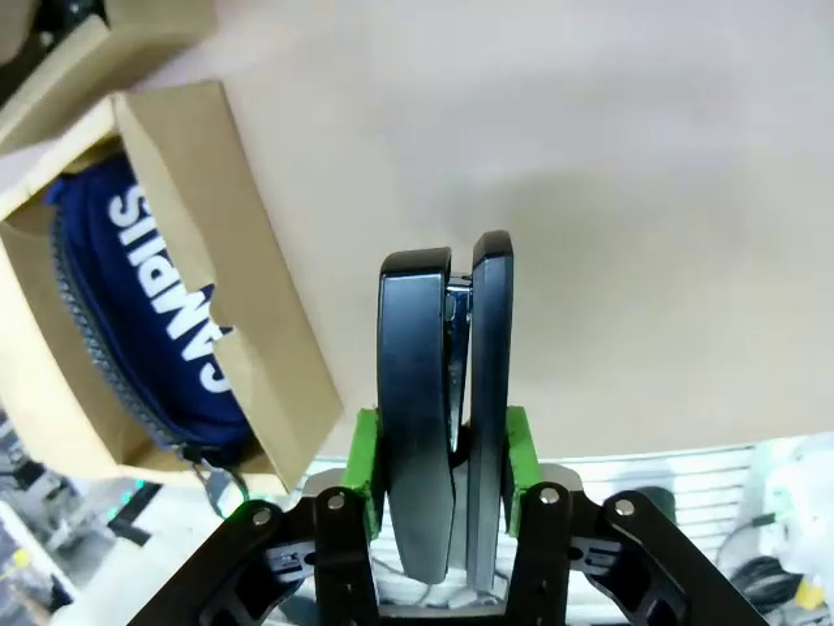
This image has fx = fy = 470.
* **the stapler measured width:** 33 millimeters
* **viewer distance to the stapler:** 119 millimeters
